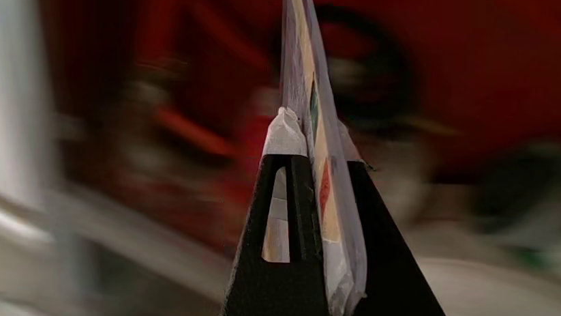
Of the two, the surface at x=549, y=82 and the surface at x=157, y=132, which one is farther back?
It would be the surface at x=157, y=132.

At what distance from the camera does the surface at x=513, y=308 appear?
I'd say 40.4 cm.

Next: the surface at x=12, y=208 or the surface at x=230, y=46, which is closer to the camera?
The surface at x=230, y=46 is nearer.

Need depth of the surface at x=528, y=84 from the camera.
Somewhere near 37.2 cm.

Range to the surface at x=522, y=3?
Approximately 32.5 cm.

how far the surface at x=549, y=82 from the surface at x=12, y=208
Just about 130.3 cm.

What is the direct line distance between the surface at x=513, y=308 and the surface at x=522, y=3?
26.3 cm or so.

